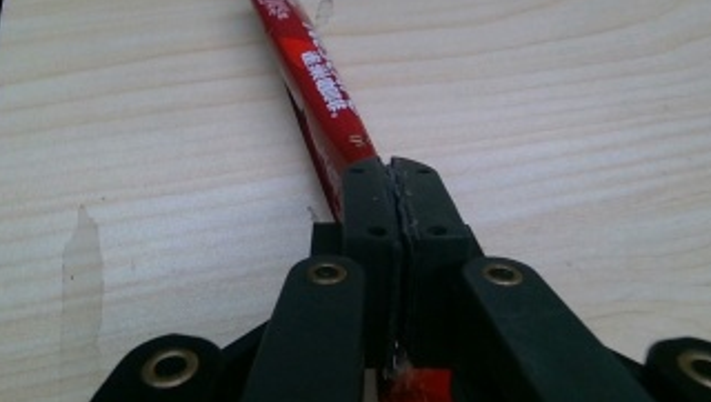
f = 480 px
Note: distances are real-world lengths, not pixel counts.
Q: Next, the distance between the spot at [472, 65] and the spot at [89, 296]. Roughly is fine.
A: 5 inches
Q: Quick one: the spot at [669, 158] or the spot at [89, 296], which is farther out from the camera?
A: the spot at [669, 158]
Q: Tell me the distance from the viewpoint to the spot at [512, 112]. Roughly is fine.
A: 6 inches
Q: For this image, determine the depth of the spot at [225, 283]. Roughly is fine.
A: 5 inches
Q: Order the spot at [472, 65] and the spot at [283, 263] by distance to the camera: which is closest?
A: the spot at [283, 263]
